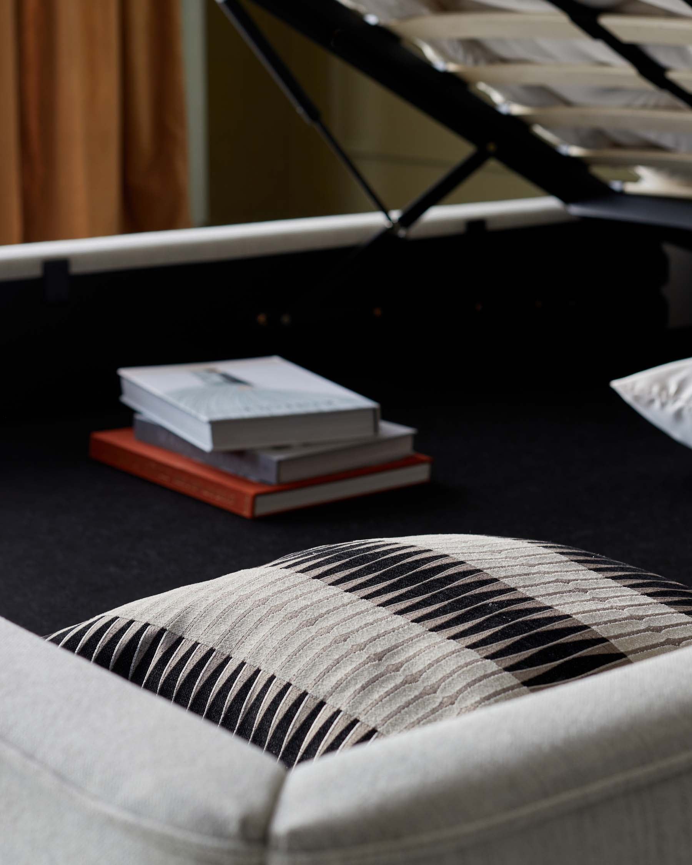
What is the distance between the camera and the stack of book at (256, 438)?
1.79 metres
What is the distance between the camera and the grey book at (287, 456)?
1.77 metres
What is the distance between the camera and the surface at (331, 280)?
2.20 metres
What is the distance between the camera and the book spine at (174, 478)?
1.82 metres
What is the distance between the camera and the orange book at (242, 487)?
1.76 metres
